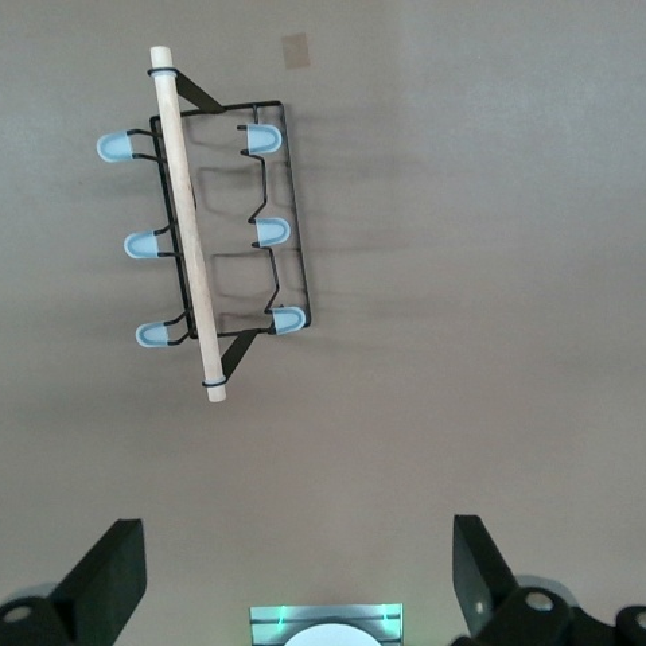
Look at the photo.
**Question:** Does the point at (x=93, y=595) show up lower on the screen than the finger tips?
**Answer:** Yes.

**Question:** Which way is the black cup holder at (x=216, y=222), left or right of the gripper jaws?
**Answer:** Going by the photo, left.

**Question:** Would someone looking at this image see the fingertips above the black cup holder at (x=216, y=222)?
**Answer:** No.

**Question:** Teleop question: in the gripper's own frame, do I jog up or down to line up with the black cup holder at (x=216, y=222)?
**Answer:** It's up.

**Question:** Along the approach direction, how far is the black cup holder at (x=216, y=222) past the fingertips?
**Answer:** Close to 15.2 in.

